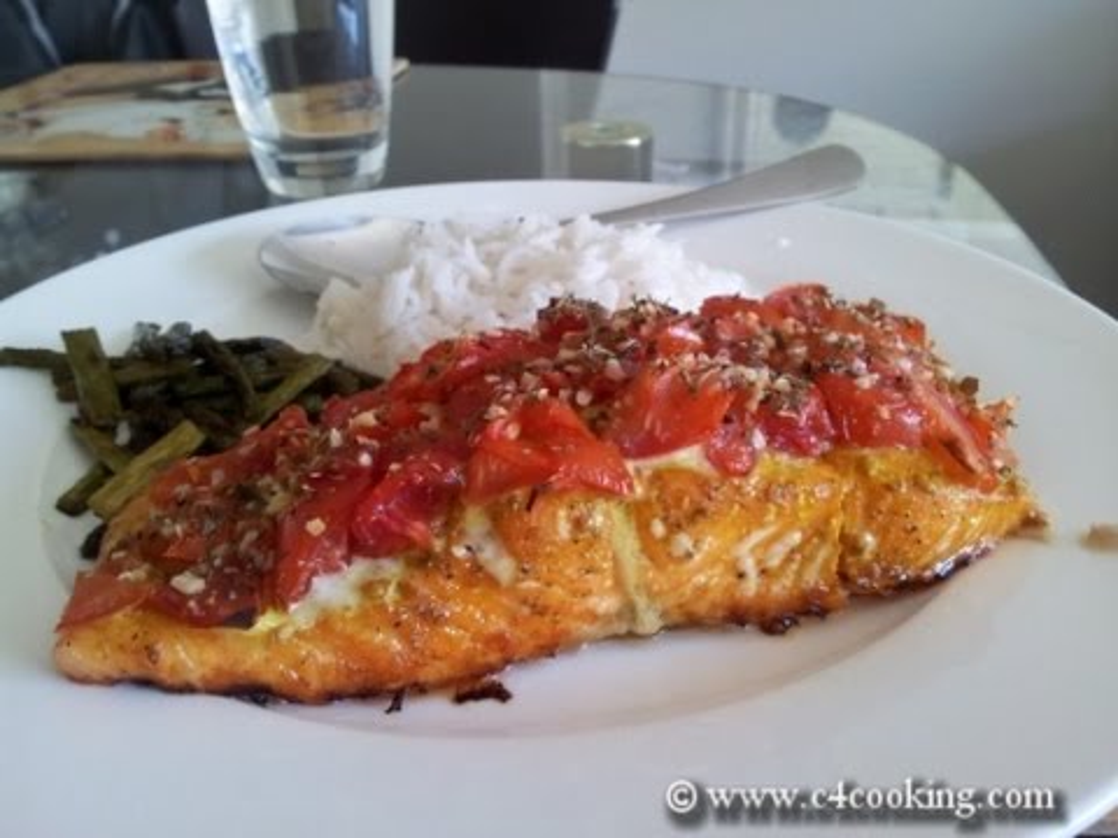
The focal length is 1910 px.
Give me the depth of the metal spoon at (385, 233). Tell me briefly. Around 466 millimeters.
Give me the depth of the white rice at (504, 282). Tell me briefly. Around 440 millimeters.
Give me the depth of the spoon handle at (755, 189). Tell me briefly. Around 471 millimeters.
